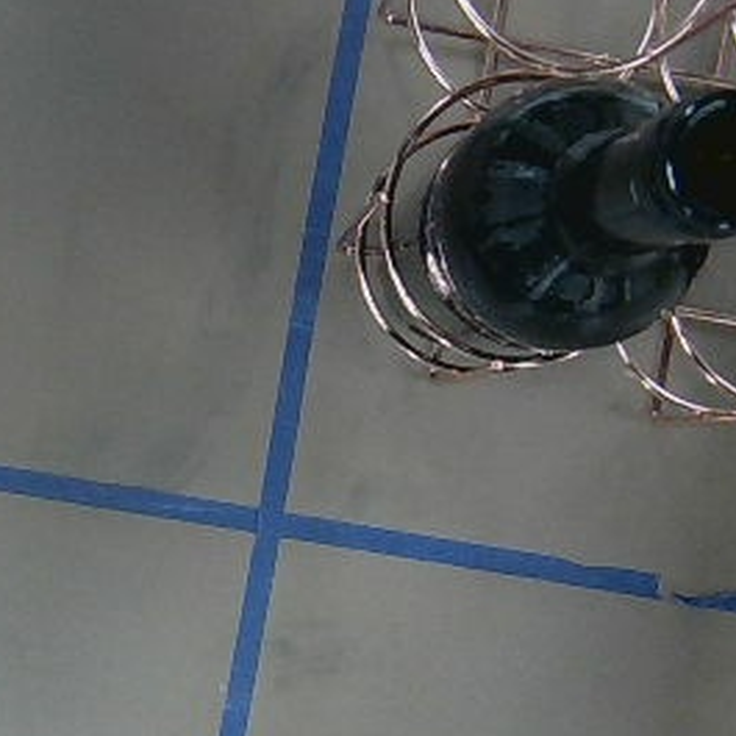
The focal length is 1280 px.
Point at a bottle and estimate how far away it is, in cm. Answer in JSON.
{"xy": [579, 209], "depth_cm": 30.5}
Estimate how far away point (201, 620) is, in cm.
50.3
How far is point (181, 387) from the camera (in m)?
0.50
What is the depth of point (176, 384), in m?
0.50
